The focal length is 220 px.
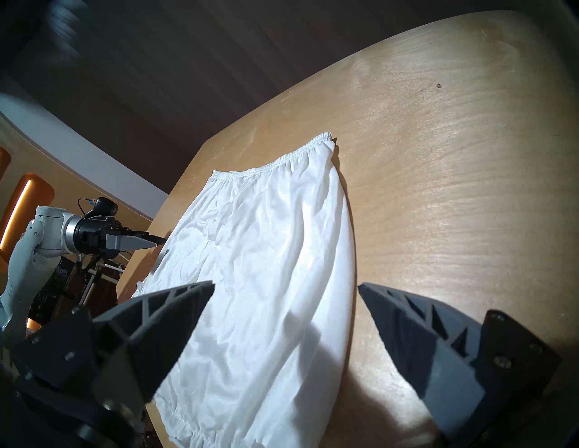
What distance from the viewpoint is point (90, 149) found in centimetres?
118.9

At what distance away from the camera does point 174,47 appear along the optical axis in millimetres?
1072

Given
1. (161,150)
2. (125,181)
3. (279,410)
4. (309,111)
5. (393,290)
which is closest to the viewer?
(393,290)

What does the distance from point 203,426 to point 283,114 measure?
441 millimetres

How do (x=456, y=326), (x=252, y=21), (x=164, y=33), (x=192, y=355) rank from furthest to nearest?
(x=164, y=33), (x=252, y=21), (x=192, y=355), (x=456, y=326)

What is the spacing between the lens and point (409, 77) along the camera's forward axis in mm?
211

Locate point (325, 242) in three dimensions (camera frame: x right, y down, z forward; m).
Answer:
(0.029, 0.015, 0.160)

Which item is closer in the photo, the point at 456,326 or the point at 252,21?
the point at 456,326

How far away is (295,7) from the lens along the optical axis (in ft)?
2.338

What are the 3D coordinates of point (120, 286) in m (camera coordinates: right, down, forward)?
(-0.479, 0.187, 0.578)

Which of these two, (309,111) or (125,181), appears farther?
(125,181)

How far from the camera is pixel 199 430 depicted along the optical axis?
149 millimetres

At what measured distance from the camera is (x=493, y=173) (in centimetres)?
11.3

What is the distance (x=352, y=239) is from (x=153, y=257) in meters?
0.480

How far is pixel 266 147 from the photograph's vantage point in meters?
0.361

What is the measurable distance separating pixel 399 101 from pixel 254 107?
4.150 ft

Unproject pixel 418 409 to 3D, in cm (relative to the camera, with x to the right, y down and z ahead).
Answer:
(6.2, 8.8, 8.4)

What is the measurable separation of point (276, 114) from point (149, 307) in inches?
16.63

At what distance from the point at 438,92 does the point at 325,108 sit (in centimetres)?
15.3

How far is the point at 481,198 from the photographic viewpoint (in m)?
0.113

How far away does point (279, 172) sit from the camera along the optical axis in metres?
0.268

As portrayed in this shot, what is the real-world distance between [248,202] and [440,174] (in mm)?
210

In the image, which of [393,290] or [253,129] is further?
[253,129]
